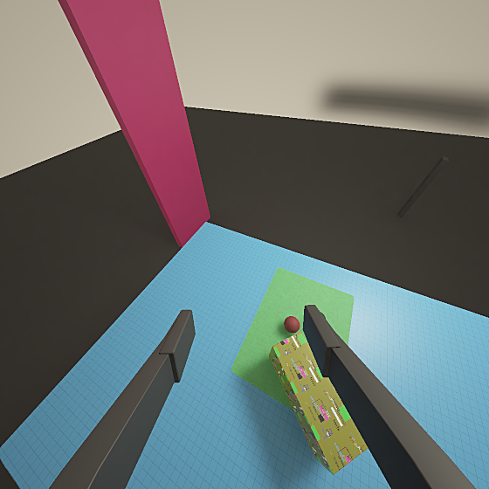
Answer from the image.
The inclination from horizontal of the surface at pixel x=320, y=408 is 0°.
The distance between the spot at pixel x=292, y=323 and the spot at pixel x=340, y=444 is 20.2 cm.
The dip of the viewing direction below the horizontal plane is 50°.
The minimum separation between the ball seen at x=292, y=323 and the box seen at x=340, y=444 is 1.8 cm.
